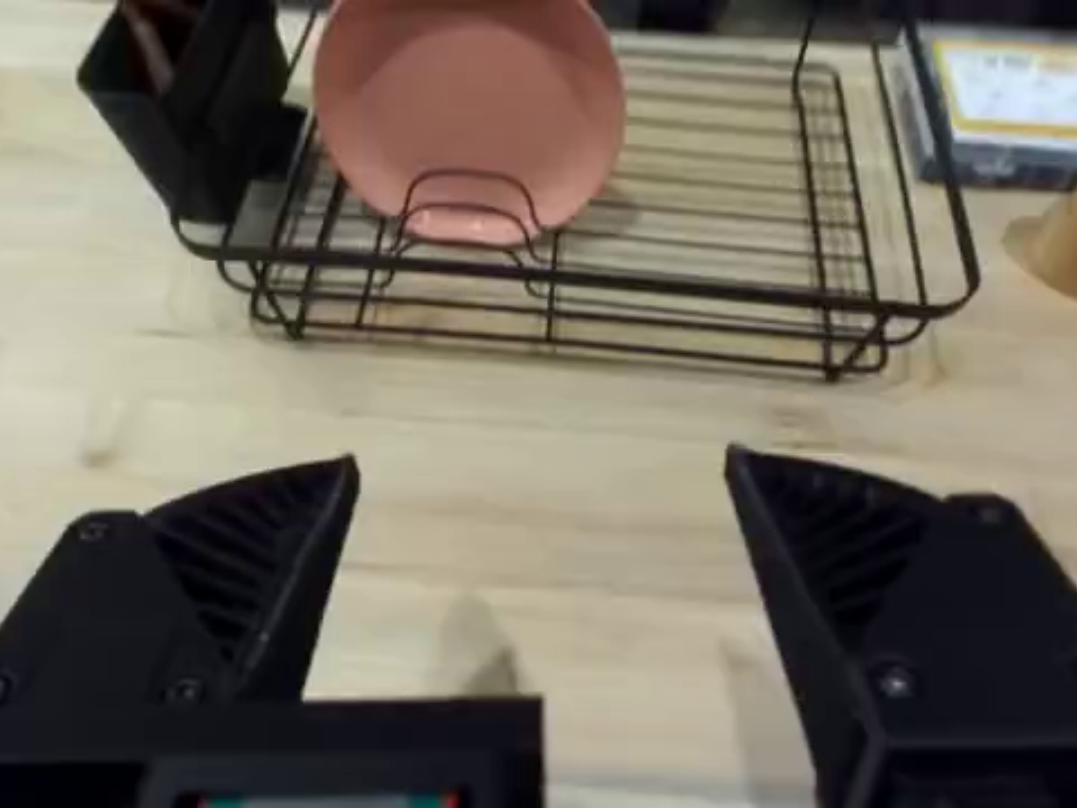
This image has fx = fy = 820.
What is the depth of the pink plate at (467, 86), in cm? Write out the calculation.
Real size ≈ 17.6 cm
Edge pixels: (319, 122), (622, 122)
Size in the image = 622 - 319 = 303 px
Distance = focal length × real size / size in the image = 820 × 17.6 / 303 = 47.6 cm
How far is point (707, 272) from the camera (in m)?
0.518
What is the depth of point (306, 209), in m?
0.538
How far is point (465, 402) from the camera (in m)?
0.464
